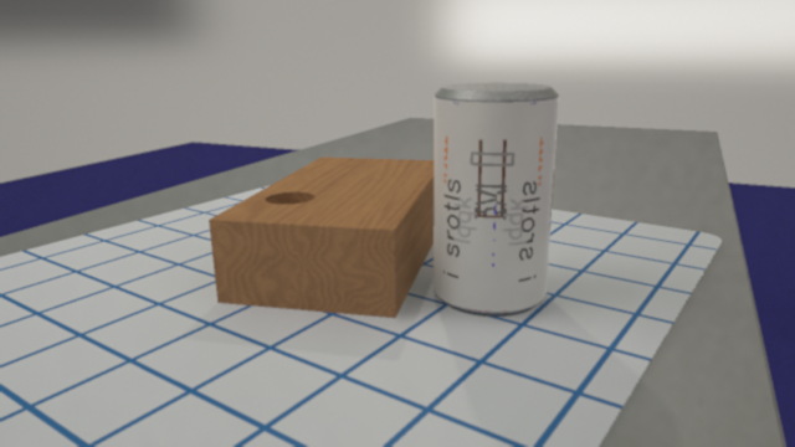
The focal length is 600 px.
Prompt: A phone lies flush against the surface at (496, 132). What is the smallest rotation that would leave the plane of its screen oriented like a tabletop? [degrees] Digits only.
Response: 90

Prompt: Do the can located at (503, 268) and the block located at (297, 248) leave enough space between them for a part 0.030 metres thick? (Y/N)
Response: N

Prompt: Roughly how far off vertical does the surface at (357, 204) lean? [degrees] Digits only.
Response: 90

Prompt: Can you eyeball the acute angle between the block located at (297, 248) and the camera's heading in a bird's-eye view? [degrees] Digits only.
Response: 13

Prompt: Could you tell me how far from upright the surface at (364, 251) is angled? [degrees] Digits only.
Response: 0

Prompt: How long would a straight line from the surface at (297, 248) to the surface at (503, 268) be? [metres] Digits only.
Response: 0.113

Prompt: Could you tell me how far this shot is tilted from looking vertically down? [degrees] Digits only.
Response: 73

